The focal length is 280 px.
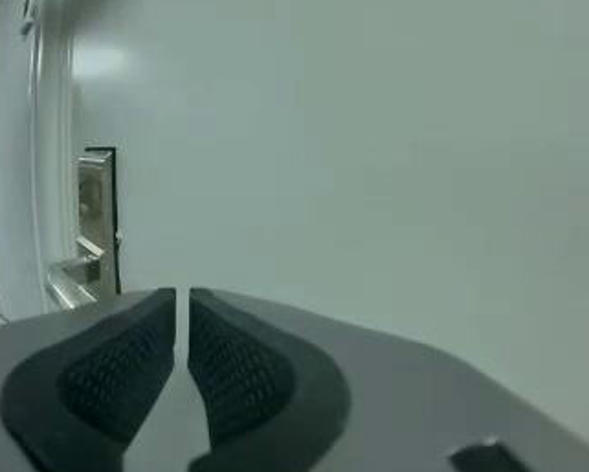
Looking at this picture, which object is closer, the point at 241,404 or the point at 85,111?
the point at 241,404

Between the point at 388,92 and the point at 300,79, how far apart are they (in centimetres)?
4.1

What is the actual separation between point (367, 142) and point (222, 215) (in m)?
0.09

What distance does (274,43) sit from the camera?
0.12 metres

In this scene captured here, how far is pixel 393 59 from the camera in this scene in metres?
0.10

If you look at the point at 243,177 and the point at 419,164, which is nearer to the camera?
the point at 419,164

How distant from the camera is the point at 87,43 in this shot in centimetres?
19.7

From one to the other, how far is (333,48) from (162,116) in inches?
5.04

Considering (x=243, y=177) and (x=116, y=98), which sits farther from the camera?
(x=116, y=98)

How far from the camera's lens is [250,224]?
15.7 centimetres

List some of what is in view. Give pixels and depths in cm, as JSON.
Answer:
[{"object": "lock plate", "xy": [98, 213], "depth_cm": 22.0}, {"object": "flat door panel", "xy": [426, 30], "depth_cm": 9.4}]

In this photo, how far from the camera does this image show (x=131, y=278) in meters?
0.23

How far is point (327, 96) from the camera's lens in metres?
0.12

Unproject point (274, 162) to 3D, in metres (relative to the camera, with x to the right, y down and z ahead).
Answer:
(-0.009, -0.037, 0.141)

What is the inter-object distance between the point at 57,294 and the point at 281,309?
21.0cm

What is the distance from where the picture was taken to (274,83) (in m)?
0.13

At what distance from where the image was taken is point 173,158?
17.4 cm

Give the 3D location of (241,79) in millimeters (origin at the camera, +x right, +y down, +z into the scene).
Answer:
(-25, -85, 135)
